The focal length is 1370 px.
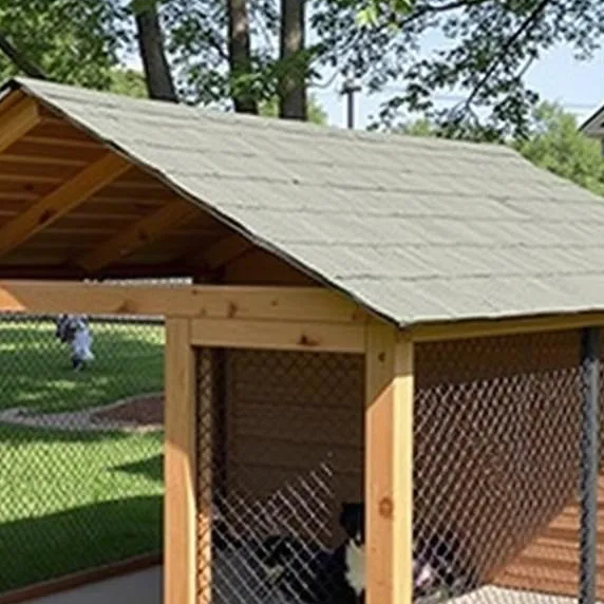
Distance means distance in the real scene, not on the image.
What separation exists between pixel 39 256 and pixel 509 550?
3.07 meters

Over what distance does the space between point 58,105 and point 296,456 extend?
148 inches

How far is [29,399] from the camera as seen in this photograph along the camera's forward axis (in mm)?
16914

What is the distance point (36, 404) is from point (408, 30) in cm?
619

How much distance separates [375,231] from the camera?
5.14 m

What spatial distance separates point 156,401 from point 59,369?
4.87m

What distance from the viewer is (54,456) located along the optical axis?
12.2 metres

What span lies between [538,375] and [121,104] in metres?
2.42

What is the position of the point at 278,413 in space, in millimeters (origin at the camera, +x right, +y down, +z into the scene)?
(-145, 682, 8339)

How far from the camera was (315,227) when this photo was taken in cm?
490

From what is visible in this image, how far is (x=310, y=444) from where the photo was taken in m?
8.21

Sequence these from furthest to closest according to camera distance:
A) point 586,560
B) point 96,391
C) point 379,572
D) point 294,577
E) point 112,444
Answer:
point 96,391 → point 112,444 → point 294,577 → point 586,560 → point 379,572

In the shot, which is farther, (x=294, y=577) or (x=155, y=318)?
(x=294, y=577)

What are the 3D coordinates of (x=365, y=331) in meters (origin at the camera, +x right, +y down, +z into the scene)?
(0.21, 0.10, 4.58)

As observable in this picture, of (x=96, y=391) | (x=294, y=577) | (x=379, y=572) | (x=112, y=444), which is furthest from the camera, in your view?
(x=96, y=391)

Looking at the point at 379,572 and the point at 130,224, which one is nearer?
the point at 379,572

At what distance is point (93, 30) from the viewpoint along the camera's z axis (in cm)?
1681

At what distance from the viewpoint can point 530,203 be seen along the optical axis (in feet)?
22.8

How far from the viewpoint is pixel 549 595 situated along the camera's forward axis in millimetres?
7431

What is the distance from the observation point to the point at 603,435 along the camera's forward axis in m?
7.21

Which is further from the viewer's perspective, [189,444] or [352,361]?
[352,361]

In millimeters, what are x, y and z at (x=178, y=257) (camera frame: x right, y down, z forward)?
(-700, -254, 7786)

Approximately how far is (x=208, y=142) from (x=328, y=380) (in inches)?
118
